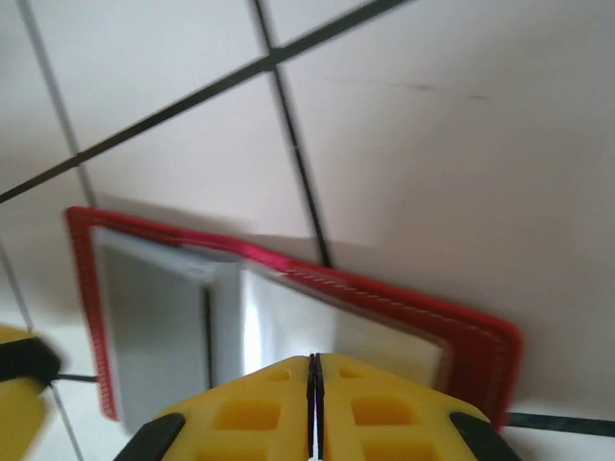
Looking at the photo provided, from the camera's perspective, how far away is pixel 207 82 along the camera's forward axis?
11.0cm

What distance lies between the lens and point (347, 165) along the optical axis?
0.10 meters

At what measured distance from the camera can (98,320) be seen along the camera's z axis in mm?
161

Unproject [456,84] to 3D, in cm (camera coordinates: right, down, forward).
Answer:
(3.1, -3.1, 7.9)

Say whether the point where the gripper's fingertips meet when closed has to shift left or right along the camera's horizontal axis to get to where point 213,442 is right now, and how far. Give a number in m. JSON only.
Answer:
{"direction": "left", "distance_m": 0.016}

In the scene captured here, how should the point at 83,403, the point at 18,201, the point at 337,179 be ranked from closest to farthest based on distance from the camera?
1. the point at 337,179
2. the point at 18,201
3. the point at 83,403

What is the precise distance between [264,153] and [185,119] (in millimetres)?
31

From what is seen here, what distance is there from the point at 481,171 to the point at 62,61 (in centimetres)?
15.0

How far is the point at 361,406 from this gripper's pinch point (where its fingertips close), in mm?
24

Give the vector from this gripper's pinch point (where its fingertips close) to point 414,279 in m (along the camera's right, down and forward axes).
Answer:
(0.025, -0.023, 0.001)

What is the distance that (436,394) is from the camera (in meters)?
0.07

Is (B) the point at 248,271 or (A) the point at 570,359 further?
(B) the point at 248,271

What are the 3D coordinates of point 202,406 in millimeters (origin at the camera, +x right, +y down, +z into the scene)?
(-18, 30, 66)

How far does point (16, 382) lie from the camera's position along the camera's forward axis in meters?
0.10

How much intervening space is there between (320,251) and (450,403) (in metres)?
0.05

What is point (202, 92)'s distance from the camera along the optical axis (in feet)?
0.37

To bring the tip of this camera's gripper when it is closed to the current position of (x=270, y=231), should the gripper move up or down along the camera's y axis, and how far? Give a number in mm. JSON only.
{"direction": "up", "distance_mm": 35}

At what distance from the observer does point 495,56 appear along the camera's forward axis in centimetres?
7.4

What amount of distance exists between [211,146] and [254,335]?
6.0cm

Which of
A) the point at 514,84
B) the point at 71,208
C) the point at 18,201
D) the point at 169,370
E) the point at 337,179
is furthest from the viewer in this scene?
the point at 18,201

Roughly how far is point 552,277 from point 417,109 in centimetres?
4.6

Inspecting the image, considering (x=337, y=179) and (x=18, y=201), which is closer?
(x=337, y=179)

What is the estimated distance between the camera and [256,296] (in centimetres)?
11.7

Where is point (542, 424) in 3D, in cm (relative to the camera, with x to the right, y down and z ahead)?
(5.5, 4.4, 8.7)

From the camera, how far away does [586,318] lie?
0.08 meters

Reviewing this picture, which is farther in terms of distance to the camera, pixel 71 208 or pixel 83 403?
pixel 83 403

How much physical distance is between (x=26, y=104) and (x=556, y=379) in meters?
0.21
